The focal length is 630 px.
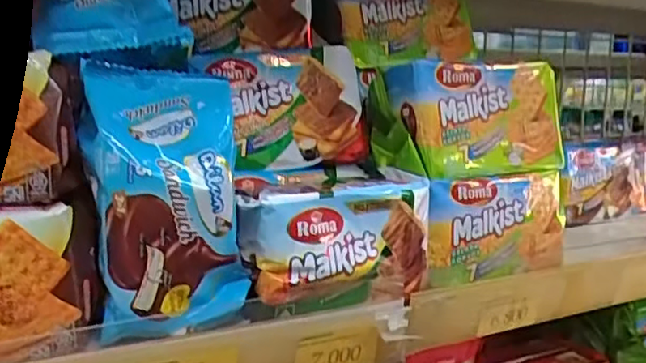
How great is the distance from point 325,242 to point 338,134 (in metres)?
0.11

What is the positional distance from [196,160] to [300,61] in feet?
0.46

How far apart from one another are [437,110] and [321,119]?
74mm

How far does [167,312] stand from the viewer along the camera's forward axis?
0.30 meters

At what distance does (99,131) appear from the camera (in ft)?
0.95

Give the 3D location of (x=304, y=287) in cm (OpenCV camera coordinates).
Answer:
(-0.9, 5.5, 32.6)

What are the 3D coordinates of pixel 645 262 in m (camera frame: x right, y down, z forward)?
(0.240, 0.060, 0.466)

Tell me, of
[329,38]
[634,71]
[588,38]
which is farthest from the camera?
[634,71]

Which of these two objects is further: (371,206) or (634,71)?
(634,71)

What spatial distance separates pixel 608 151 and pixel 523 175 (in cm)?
27.7

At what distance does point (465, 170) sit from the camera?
400mm

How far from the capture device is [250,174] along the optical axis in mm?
387

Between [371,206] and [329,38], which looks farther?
[329,38]

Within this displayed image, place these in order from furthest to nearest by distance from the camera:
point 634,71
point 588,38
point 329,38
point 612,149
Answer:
point 634,71 → point 588,38 → point 612,149 → point 329,38

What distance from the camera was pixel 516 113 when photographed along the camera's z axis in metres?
0.42

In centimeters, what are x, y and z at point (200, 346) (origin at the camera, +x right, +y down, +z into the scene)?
(-5.9, 7.9, 30.2)

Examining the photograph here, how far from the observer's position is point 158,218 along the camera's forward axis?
0.29m

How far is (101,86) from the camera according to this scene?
0.991 ft

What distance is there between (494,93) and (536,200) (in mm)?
76

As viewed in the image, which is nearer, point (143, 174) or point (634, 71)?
point (143, 174)

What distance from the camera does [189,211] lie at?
0.960 ft

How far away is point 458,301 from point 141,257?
19.3cm

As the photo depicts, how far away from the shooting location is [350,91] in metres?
0.42
